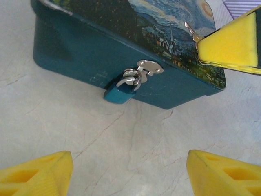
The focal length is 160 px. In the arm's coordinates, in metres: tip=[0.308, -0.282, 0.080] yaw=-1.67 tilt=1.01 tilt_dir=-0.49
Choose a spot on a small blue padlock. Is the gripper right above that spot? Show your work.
Small blue padlock: at (119, 93)
Where the gripper would land: (93, 164)
Gap right in the image ~ 0.012 m
Gap up in the image ~ 0.062 m
Image right, in the arm's axes = (cos(yaw), sin(yaw)) = (cos(-1.67), sin(-1.67)) = (-0.099, -0.995)
Image up, in the arm's axes = (-sin(yaw), cos(yaw)) = (0.995, -0.099)
Move = gap right * image right + gap up * image up = 0.012 * (-0.099, -0.995) + 0.062 * (0.995, -0.099) = (0.061, -0.018) m
Target = tip + move = (0.308, -0.282) + (0.061, -0.018) = (0.369, -0.300) m
Distance to move = sqrt(0.061**2 + (-0.018)**2) = 0.064 m
Lined up (within 0.02 m)? 0.064 >= 0.02, so no
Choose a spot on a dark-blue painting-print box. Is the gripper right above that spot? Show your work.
Dark-blue painting-print box: at (81, 53)
Where the gripper would land: (93, 164)
Gap right in the image ~ -0.033 m
Gap up in the image ~ 0.075 m
Image right, in the arm's axes = (cos(yaw), sin(yaw)) = (cos(-1.67), sin(-1.67)) = (-0.099, -0.995)
Image up, in the arm's axes = (-sin(yaw), cos(yaw)) = (0.995, -0.099)
Move = gap right * image right + gap up * image up = -0.033 * (-0.099, -0.995) + 0.075 * (0.995, -0.099) = (0.078, 0.025) m
Target = tip + move = (0.308, -0.282) + (0.078, 0.025) = (0.386, -0.257) m
Distance to move = sqrt(0.078**2 + 0.025**2) = 0.082 m
Lined up (within 0.02 m)? 0.082 >= 0.02, so no
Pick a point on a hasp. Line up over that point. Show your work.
Hasp: at (150, 67)
Where the gripper would land: (93, 164)
Gap right in the image ~ 0.017 m
Gap up in the image ~ 0.068 m
Image right, in the arm's axes = (cos(yaw), sin(yaw)) = (cos(-1.67), sin(-1.67)) = (-0.099, -0.995)
Image up, in the arm's axes = (-sin(yaw), cos(yaw)) = (0.995, -0.099)
Move = gap right * image right + gap up * image up = 0.017 * (-0.099, -0.995) + 0.068 * (0.995, -0.099) = (0.066, -0.024) m
Target = tip + move = (0.308, -0.282) + (0.066, -0.024) = (0.374, -0.306) m
Distance to move = sqrt(0.066**2 + (-0.024)**2) = 0.070 m
Already lined up (within 0.02 m)? 0.070 >= 0.02, so no
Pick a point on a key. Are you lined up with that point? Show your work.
Key: at (190, 31)
Where the gripper would land: (93, 164)
Gap right in the image ~ 0.054 m
Gap up in the image ~ 0.112 m
Image right, in the arm's axes = (cos(yaw), sin(yaw)) = (cos(-1.67), sin(-1.67)) = (-0.099, -0.995)
Image up, in the arm's axes = (-sin(yaw), cos(yaw)) = (0.995, -0.099)
Move = gap right * image right + gap up * image up = 0.054 * (-0.099, -0.995) + 0.112 * (0.995, -0.099) = (0.106, -0.065) m
Target = tip + move = (0.308, -0.282) + (0.106, -0.065) = (0.414, -0.347) m
Distance to move = sqrt(0.106**2 + (-0.065)**2) = 0.124 m
Lined up (within 0.02 m)? 0.124 >= 0.02, so no
